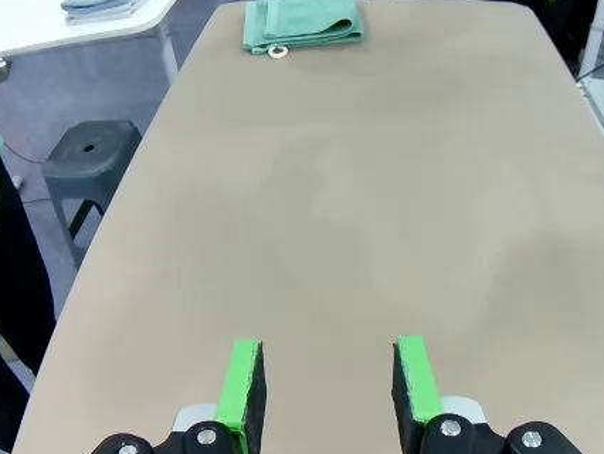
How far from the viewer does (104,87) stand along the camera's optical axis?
2.502 metres

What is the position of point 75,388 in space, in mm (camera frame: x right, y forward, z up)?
(-199, 406, -139)

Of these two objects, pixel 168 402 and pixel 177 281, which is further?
pixel 177 281

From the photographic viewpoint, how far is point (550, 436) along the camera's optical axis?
93 mm

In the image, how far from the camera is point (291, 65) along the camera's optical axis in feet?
2.410

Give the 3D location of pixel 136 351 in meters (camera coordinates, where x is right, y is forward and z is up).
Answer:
(-0.146, 0.429, -0.108)

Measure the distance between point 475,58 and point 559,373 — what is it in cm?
51.1

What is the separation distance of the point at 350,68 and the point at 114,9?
1.826ft

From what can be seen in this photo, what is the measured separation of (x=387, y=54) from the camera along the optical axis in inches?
29.07

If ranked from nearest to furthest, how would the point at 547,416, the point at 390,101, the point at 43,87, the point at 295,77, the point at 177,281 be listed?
1. the point at 547,416
2. the point at 177,281
3. the point at 390,101
4. the point at 295,77
5. the point at 43,87

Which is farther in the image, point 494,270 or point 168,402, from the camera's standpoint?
point 494,270

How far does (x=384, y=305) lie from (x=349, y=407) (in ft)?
0.328

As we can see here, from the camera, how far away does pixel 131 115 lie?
2.291 metres

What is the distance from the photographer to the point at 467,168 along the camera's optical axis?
0.553 meters

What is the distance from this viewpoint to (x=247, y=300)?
458 mm

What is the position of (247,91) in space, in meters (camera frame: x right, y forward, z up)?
(-0.077, 0.696, 0.187)

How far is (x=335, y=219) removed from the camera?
0.516 meters

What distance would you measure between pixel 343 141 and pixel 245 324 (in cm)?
26.5

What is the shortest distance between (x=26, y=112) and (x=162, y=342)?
8.301 feet

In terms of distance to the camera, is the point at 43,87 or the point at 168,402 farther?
the point at 43,87

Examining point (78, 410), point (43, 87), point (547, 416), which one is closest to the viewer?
point (547, 416)

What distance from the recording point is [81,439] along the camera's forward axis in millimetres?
373

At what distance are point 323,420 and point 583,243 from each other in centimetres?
31.1
